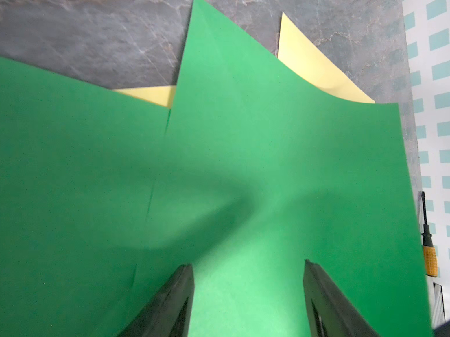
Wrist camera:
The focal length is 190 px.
The hand is nearer to either the yellow sheet at 300,55 or the green paper at 285,159, and that one is the green paper.
